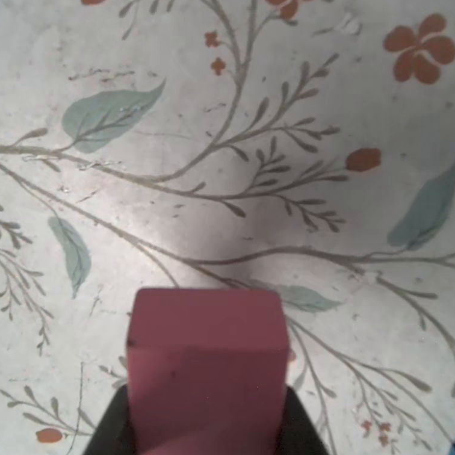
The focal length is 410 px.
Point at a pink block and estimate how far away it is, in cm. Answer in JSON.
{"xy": [206, 339], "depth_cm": 7.4}
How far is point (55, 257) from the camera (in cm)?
12.9
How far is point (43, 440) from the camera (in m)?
0.155
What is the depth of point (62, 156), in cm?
11.8
